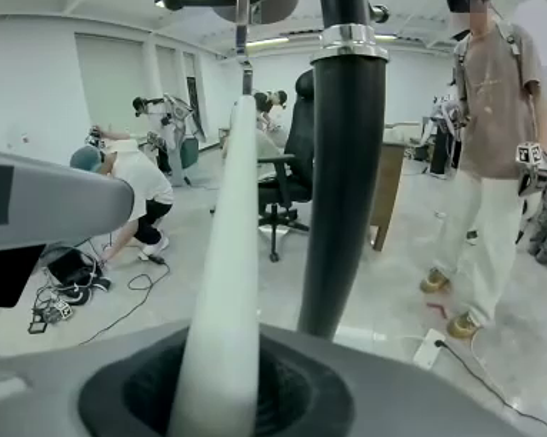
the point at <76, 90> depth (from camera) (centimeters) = 187
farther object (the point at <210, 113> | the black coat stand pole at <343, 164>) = point at <210, 113>
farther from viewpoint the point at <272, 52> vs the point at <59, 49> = point at <272, 52>
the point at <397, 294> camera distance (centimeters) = 123
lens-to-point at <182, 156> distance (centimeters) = 307
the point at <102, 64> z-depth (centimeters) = 219
